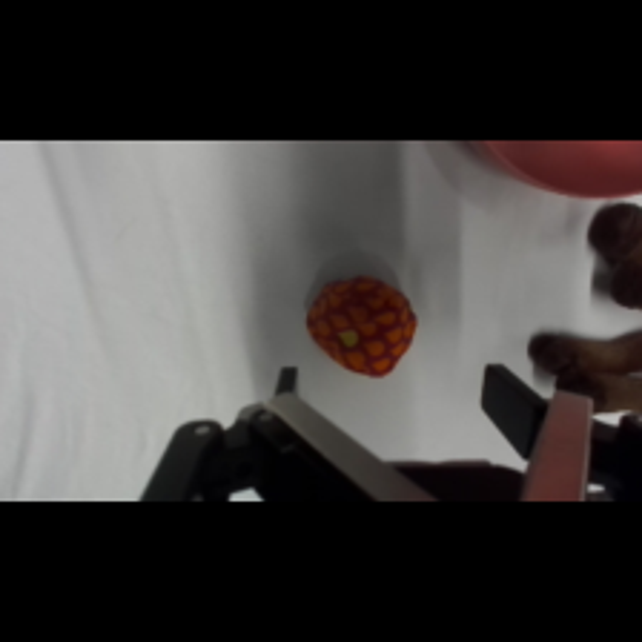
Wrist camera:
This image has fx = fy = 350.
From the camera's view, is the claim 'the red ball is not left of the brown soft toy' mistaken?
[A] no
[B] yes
[B] yes
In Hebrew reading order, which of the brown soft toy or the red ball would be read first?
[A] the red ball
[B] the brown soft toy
[B] the brown soft toy
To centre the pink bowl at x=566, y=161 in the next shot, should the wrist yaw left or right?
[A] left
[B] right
[B] right
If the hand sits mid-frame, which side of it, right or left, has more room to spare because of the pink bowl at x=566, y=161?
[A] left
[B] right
[A] left
